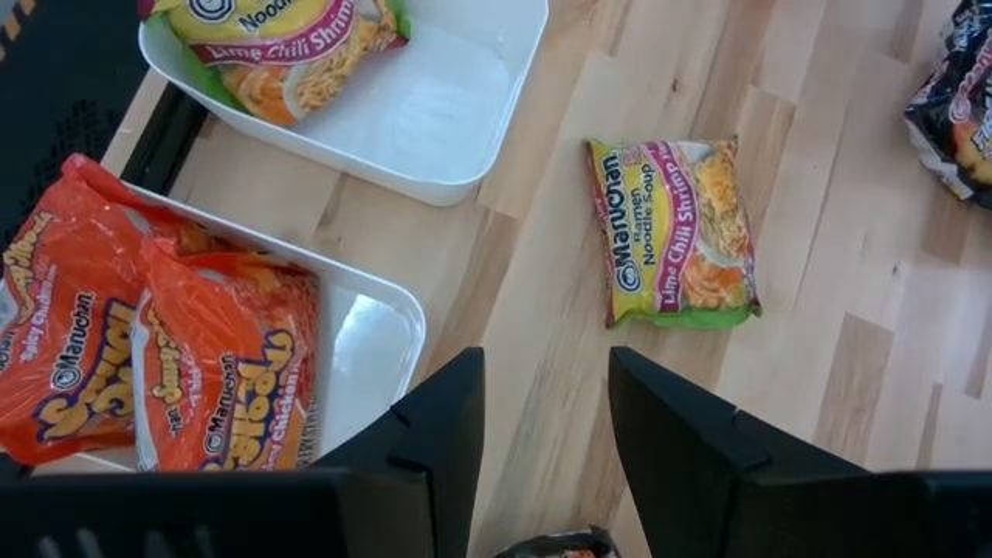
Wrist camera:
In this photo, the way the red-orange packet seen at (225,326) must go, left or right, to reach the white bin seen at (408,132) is right.
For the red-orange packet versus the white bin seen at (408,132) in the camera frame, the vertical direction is down.
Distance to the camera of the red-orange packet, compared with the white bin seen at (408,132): closer.
